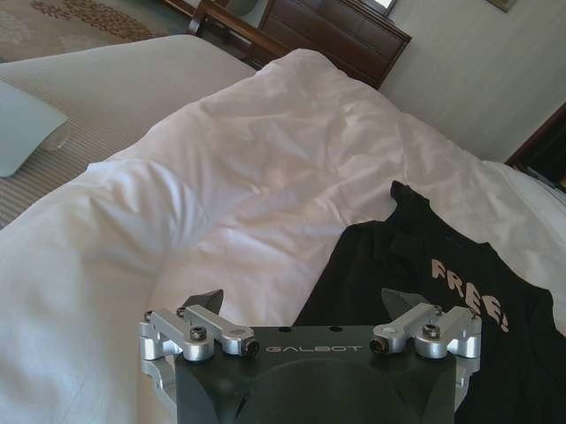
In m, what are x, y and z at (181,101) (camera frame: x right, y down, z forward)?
(-0.294, -0.333, 0.995)

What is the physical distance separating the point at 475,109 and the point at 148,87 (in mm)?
3257

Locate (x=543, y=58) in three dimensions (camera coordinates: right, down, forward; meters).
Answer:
(2.231, -1.369, 2.984)

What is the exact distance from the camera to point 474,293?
59.0 cm

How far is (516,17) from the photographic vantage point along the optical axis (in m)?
2.881

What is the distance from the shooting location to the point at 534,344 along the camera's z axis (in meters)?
0.577

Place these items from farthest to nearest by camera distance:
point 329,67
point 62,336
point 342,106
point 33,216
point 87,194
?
1. point 329,67
2. point 342,106
3. point 87,194
4. point 33,216
5. point 62,336

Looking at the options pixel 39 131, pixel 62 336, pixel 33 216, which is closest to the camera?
pixel 62 336

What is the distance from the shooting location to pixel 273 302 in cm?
37.6

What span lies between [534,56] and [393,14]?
126.9cm

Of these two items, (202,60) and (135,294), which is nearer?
(135,294)

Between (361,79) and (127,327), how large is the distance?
3032 millimetres

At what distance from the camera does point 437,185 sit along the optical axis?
3.146ft

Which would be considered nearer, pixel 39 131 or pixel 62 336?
pixel 62 336

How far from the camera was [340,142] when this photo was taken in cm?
84.3

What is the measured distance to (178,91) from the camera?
103.5 cm

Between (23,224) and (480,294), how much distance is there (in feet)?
2.129

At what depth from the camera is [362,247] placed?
50.6 cm

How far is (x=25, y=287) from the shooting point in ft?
0.777

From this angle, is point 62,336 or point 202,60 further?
point 202,60

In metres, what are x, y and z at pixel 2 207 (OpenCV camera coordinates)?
(-0.400, -0.014, 0.490)

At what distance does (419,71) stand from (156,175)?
3.429 metres

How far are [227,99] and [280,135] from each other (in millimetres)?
121
